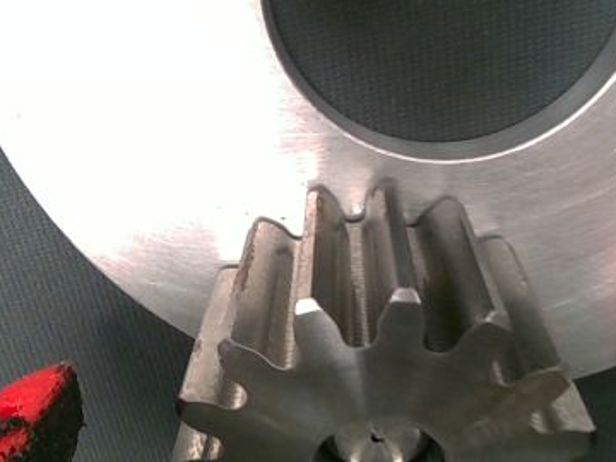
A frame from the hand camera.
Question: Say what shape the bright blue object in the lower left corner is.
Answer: It's red and black, not blue, and looks blocky.

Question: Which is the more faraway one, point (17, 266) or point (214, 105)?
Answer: point (17, 266)

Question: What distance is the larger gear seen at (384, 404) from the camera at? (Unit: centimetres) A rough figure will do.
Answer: about 8 cm

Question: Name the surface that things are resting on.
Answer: A dark grey, textured surface

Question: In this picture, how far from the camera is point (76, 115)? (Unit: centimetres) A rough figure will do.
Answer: about 9 cm

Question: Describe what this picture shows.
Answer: A toothed metal gear is seen close up in front of a shiny round metal plate with a large hole, with a red and black object at the lower left.

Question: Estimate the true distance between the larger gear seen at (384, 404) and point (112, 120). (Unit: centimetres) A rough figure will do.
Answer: about 5 cm

